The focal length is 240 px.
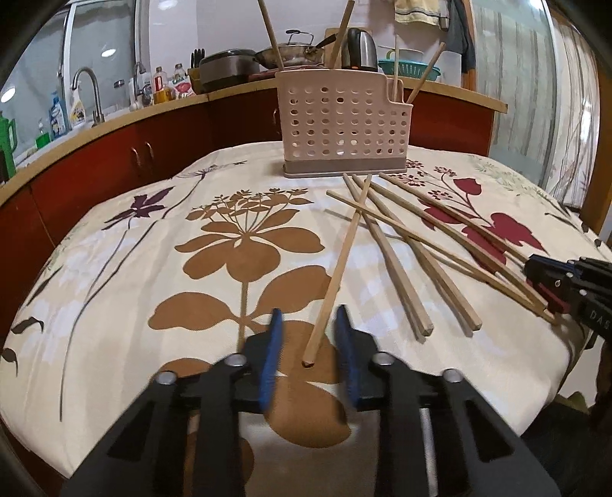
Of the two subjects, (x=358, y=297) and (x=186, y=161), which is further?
(x=186, y=161)

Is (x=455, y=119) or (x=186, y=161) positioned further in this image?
(x=186, y=161)

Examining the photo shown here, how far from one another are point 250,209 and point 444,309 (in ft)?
0.67

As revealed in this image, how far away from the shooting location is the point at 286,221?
8.59 inches

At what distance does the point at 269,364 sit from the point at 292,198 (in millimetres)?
200

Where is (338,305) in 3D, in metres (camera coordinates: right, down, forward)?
(0.017, 0.027, 0.130)

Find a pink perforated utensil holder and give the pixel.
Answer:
[342, 126]

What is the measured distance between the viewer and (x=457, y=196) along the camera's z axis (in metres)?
0.26

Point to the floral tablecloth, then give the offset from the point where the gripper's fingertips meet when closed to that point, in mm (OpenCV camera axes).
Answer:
[115,298], offset (-161, 0, 14)

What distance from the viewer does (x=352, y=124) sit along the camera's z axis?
26.3 centimetres

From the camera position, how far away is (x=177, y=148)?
0.72 m

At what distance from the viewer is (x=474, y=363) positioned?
9.7 centimetres

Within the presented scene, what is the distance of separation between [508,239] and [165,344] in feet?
1.04

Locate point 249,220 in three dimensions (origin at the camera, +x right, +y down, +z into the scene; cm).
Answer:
(-5.7, -3.7, 22.4)

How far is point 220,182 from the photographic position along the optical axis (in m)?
0.32

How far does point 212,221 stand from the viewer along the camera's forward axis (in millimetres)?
228

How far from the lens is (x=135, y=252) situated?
195 millimetres

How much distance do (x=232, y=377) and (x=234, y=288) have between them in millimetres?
87

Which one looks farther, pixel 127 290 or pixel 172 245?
pixel 172 245
